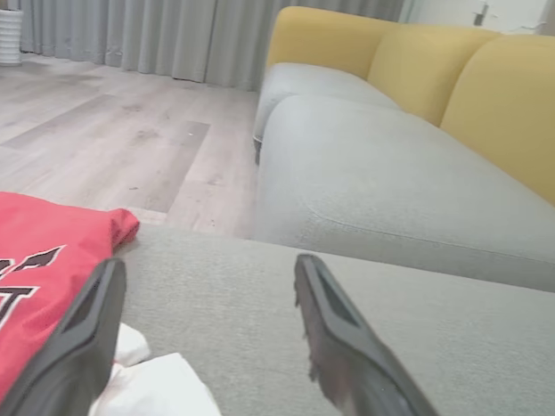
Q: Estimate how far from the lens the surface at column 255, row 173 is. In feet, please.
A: 6.1
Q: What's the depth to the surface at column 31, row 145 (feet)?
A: 5.3
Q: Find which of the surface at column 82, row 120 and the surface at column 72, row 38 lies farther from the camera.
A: surface at column 72, row 38
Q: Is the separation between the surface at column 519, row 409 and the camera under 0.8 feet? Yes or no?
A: No
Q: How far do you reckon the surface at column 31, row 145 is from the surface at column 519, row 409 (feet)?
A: 5.8
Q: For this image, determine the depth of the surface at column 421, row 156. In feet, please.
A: 3.4
